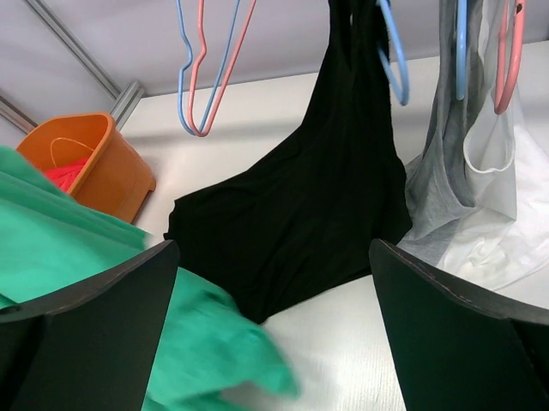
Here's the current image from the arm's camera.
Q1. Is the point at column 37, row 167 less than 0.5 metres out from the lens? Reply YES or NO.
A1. NO

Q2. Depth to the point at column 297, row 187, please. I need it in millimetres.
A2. 564 millimetres

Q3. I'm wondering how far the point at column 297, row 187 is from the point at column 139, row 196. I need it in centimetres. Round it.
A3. 34 centimetres

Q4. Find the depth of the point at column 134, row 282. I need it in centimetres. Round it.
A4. 11 centimetres

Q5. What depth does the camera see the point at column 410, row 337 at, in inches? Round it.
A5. 4 inches

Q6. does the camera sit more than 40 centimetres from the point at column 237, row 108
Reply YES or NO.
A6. YES

